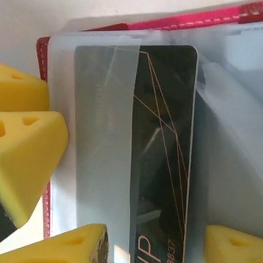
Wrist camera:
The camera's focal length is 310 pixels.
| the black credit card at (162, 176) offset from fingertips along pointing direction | 7 millimetres |
